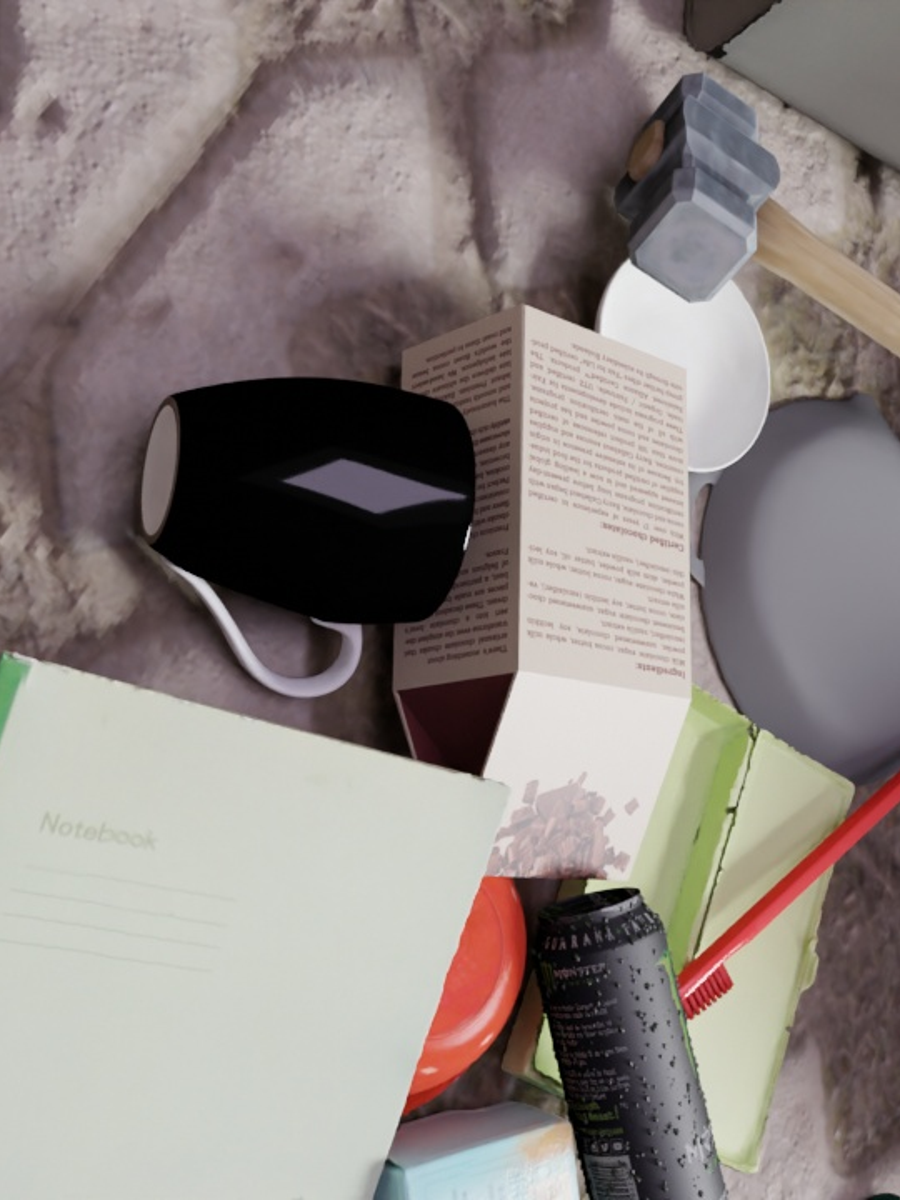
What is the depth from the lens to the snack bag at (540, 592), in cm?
59.6
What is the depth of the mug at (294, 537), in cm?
54.4
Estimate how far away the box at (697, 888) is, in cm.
66.5
